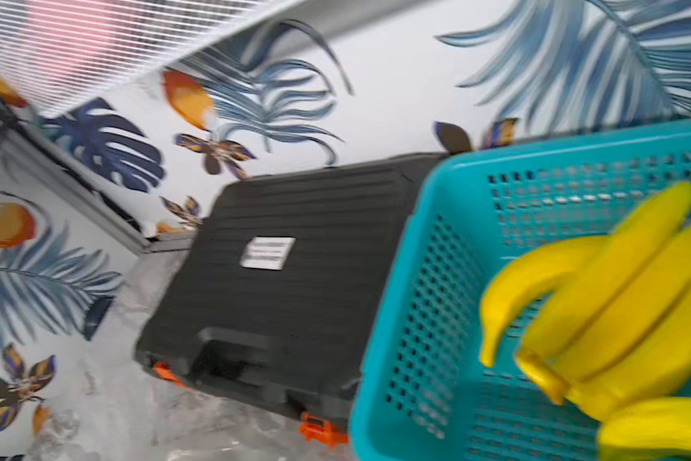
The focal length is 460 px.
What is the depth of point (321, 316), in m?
0.435
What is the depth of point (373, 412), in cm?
32.8
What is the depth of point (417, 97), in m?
0.448
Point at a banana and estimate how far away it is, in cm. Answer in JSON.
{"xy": [683, 343], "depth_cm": 29.3}
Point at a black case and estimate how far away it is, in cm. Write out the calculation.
Pixel: (259, 336)
Opposite edges: (235, 399), (320, 169)
Span in pixels = sqrt((320 - 235)**2 + (399 - 169)**2) = 245 px
Physical span ~ 26.3 cm
Distance = focal length * physical span / span in pixels = 460 * 26.3 / 245 = 49.4 cm
